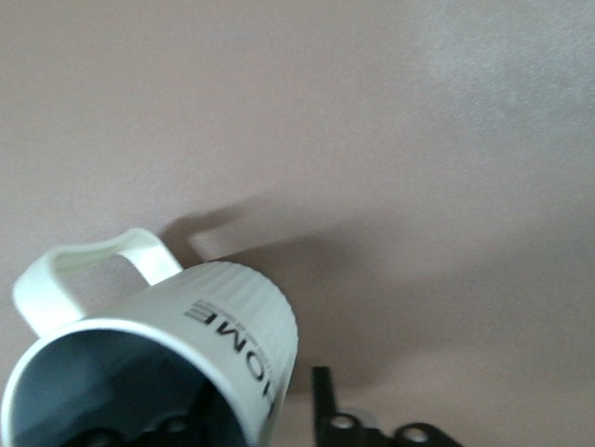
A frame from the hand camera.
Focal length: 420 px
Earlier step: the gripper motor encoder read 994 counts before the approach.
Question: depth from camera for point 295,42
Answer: 7 inches

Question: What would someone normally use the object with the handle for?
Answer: It is normally used for drinking beverages such as coffee or tea.

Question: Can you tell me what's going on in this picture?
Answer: A white mug with dark lettering and a dark interior is tilted against a plain beige-grey surface, with black gripper fingers at the bottom edge, one of them reaching into the mug.

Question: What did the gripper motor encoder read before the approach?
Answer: The encoder read 994 counts.

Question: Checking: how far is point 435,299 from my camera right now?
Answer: 8 inches

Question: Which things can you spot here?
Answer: A white mug, black gripper fingers, a plain surface

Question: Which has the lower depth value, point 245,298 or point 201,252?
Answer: point 245,298

